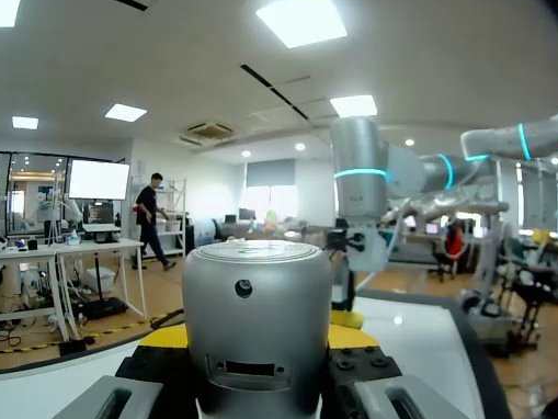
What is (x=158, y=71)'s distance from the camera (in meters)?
2.083

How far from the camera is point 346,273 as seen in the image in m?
0.390

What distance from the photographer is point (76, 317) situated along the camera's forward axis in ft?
4.425

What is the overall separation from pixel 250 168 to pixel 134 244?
4413 mm

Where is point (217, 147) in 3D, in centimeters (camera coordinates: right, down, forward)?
(-137.4, -142.7, 503.6)

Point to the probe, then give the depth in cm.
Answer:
(255, 318), 6.2 cm

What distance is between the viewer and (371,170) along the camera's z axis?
374 mm

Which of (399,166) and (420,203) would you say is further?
(420,203)

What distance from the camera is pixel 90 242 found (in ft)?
4.856

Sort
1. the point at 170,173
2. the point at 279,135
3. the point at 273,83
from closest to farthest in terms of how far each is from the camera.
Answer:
the point at 273,83, the point at 279,135, the point at 170,173

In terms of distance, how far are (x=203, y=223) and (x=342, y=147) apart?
5.539 meters

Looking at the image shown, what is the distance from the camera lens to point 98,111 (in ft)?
8.577

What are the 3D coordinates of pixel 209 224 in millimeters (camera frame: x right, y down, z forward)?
(-1740, 364, 5685)

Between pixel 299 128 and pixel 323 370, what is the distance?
4423 millimetres

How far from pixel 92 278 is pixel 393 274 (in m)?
4.394

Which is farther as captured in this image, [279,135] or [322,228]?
[322,228]

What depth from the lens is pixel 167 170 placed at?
477.1cm

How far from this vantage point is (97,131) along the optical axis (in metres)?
3.332
